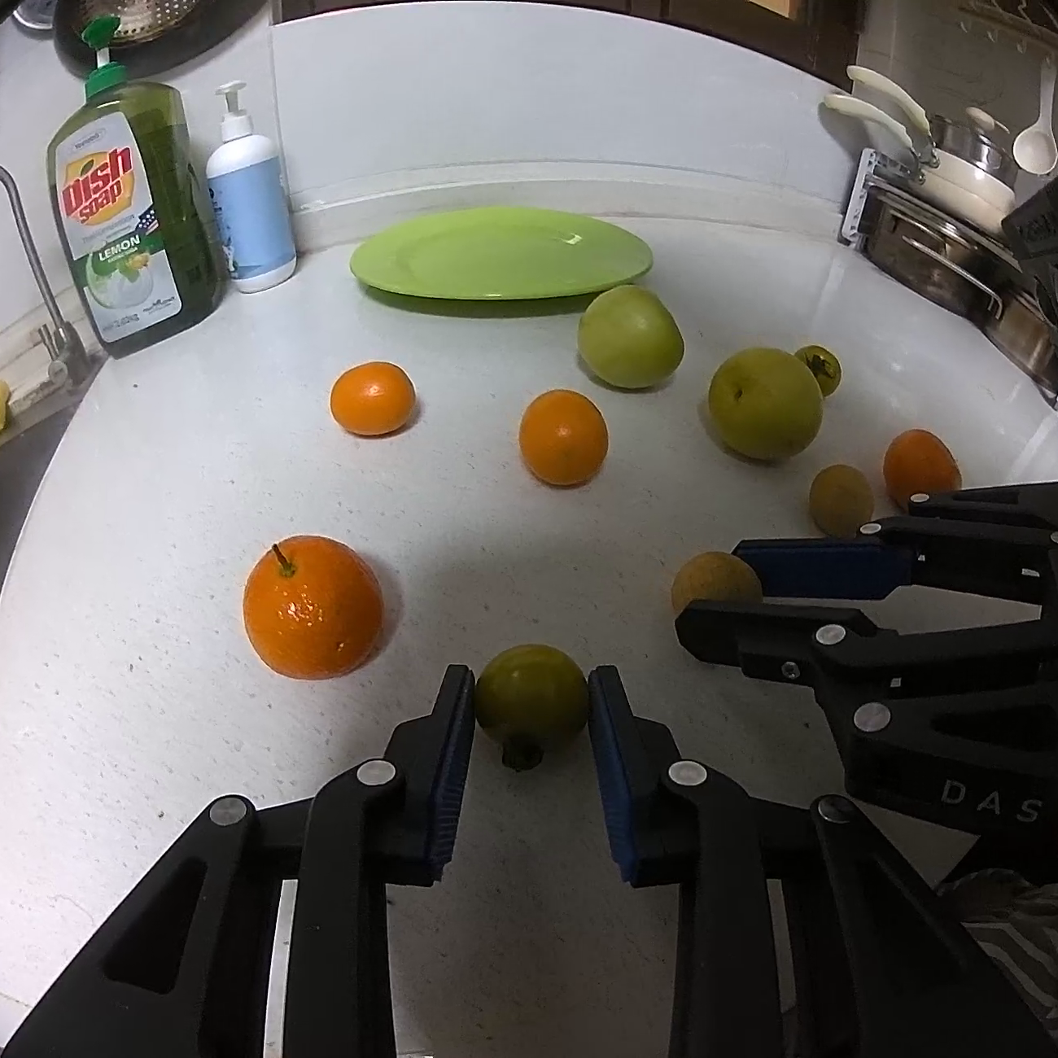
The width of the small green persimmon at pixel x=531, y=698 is 2.7 centimetres.
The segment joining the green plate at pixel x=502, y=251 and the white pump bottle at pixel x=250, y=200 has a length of 20.6 centimetres.
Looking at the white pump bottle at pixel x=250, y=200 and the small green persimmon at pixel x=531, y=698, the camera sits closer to the small green persimmon.
